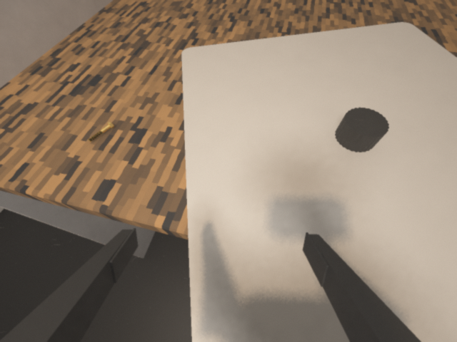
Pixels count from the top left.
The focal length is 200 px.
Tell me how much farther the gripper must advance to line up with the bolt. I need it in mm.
approximately 181 millimeters
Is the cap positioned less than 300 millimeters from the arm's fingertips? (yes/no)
yes
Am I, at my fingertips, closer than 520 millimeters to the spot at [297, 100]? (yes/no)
yes
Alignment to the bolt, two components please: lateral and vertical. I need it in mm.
162 millimeters left; 30 millimeters up
